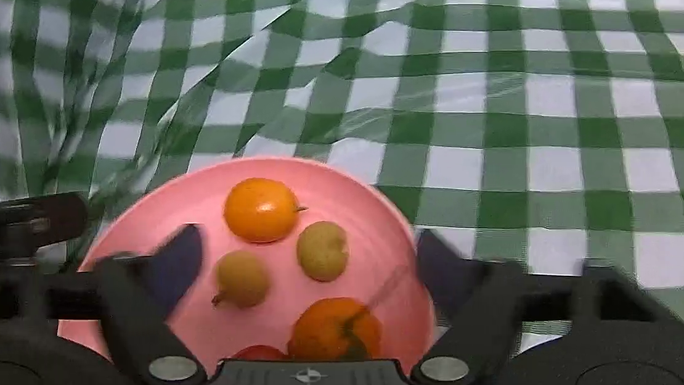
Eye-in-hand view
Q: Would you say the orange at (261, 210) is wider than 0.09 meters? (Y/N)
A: N
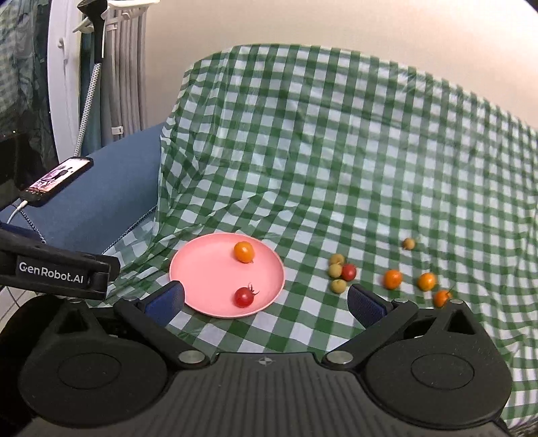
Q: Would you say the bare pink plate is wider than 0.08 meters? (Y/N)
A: Y
